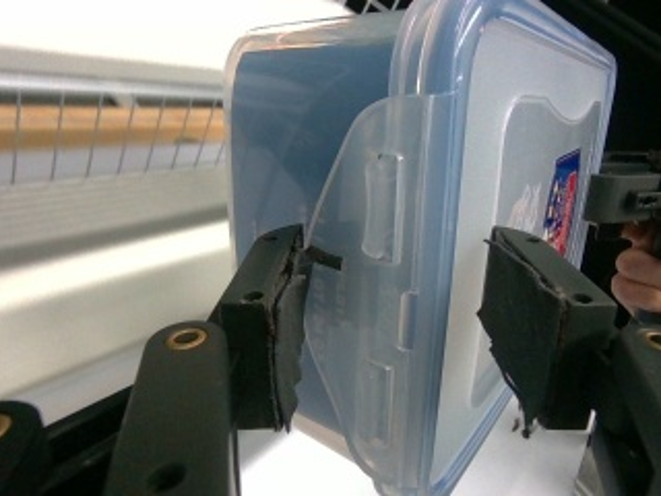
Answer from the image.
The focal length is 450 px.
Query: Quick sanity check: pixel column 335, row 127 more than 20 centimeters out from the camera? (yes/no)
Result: no
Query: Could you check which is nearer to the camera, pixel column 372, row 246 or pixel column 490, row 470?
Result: pixel column 372, row 246
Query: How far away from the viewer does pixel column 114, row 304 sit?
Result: approximately 29.3 centimeters
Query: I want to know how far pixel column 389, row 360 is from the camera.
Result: approximately 10.2 centimeters
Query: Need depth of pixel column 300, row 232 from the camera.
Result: approximately 11.1 centimeters
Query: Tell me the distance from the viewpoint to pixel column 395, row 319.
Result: approximately 9.7 centimeters
